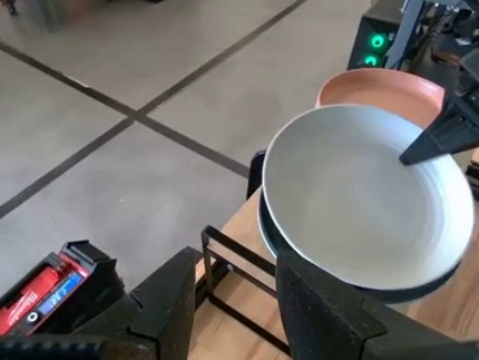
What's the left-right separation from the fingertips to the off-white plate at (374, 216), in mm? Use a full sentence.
To line the gripper up with the off-white plate at (374, 216), it needs to move 160 mm right.
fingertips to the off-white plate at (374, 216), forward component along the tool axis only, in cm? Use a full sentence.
The off-white plate at (374, 216) lies ahead of the gripper tips, along the gripper axis, by 24.5 cm.
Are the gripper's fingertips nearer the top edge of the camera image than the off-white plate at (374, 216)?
No.
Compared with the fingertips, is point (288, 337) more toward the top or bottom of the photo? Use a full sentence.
Point (288, 337) is closer to the bottom edge than the fingertips.
